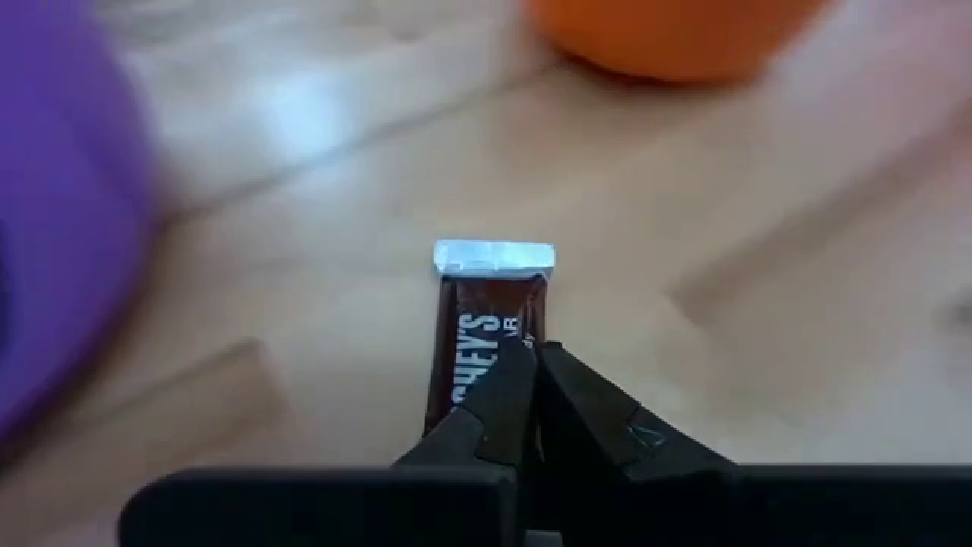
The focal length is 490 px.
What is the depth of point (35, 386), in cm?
9.7
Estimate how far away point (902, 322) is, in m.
0.12
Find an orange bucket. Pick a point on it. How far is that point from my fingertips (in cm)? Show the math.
Where the fingertips would meet: at (536, 364), depth: about 11.0 cm
Orange bucket: at (673, 40), depth: about 14.8 cm
Forward = object depth - fingertip depth = 14.8 - 11.0 = 3.8 cm
Right of the fingertips: about 4.6 cm
Down from the fingertips: about -9.1 cm
Straight-line distance = sqrt(forward^2 + right^2 + down^2) = sqrt(3.8^2 + 4.6^2 + (-9.1)^2) = 10.9 cm
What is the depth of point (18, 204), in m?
0.08
